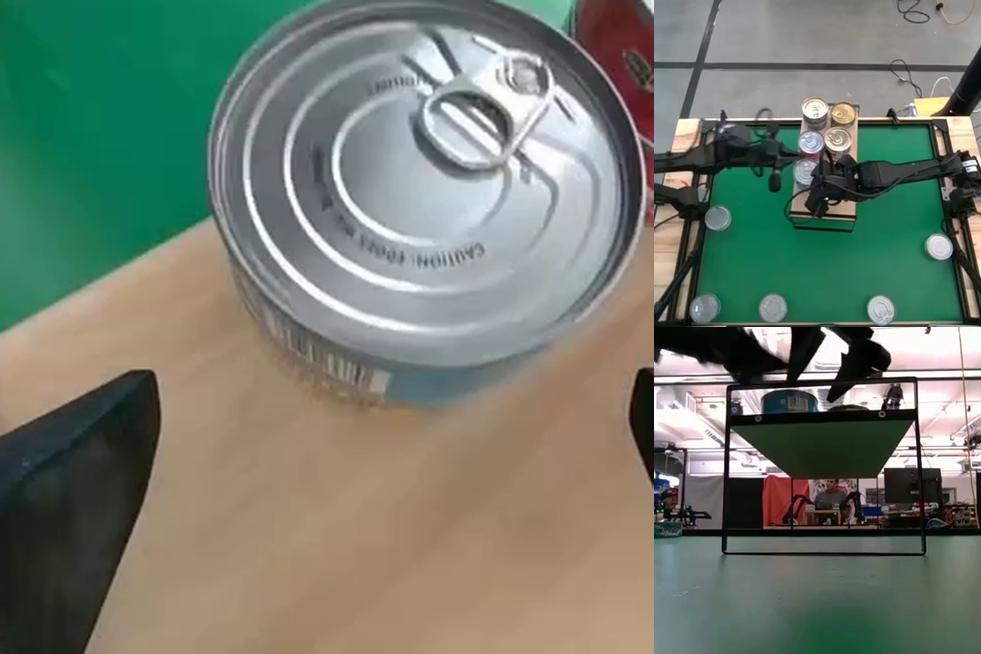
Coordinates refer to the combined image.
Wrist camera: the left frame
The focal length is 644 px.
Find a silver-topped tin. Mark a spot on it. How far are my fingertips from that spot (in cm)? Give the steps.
Where the fingertips would meet: pixel (414, 409), depth ≈ 10.9 cm
Silver-topped tin: pixel (427, 200), depth ≈ 12.5 cm
Ahead = object depth - fingertip depth = 12.5 - 10.9 = 1.6 cm
Right of the fingertips ≈ 0.4 cm
Down from the fingertips ≈ -3.8 cm
Straight-line distance = √(ahead² + right² + down²) = √(1.6² + 0.4² + (-3.8)²) = 4.1 cm
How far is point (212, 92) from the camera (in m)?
0.376
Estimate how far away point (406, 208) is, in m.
0.125
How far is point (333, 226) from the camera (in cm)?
12.4
